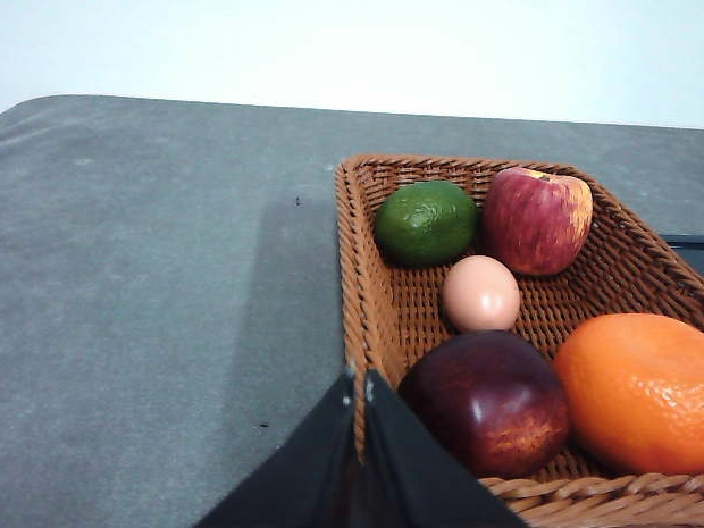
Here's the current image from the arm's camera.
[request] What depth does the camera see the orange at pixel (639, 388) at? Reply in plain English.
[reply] The orange at pixel (639, 388) appears at a camera distance of 20 cm.
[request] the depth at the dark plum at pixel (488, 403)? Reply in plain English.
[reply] The dark plum at pixel (488, 403) appears at a camera distance of 19 cm.
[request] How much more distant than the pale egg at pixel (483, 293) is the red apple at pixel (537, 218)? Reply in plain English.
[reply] From the viewpoint, the red apple at pixel (537, 218) is farther than the pale egg at pixel (483, 293) by approximately 4 cm.
